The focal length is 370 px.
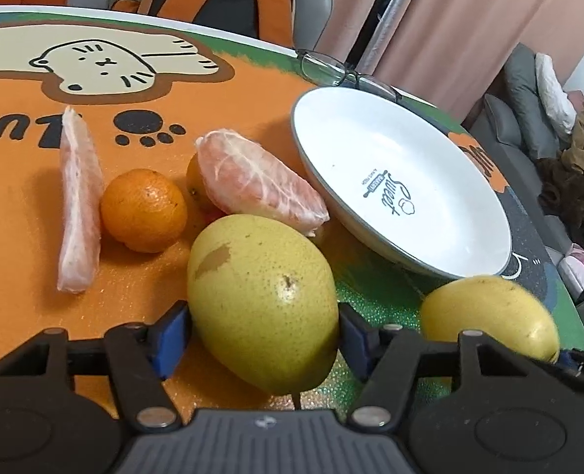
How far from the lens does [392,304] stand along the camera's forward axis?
0.23 m

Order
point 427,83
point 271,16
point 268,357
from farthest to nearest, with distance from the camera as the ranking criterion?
point 427,83 → point 271,16 → point 268,357

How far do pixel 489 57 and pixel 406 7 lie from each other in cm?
62.5

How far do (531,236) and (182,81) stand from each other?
0.43 meters

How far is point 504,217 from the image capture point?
285 mm

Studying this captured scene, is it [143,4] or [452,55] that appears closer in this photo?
[143,4]

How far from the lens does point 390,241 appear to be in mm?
196

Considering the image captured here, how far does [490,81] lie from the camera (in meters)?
1.74

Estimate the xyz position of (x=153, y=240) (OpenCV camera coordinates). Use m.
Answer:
(-0.063, 0.002, 0.160)

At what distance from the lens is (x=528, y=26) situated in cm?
148.5

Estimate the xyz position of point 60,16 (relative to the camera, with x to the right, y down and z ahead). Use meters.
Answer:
(-0.268, -0.259, 0.308)

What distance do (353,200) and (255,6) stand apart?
521mm

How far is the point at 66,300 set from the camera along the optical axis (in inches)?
5.77

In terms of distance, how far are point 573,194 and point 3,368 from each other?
191.3 cm

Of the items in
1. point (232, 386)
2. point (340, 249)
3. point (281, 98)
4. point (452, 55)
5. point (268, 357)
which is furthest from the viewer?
point (452, 55)

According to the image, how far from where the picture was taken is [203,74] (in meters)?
0.32

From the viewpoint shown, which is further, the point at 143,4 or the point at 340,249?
the point at 143,4

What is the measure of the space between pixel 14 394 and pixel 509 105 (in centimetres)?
228.9

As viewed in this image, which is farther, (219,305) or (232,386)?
(232,386)

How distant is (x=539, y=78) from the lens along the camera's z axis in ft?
5.32

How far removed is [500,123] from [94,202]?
2.06m

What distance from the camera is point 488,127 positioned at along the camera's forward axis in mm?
1769

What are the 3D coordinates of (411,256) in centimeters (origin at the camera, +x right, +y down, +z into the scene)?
(6.6, 1.1, 19.6)
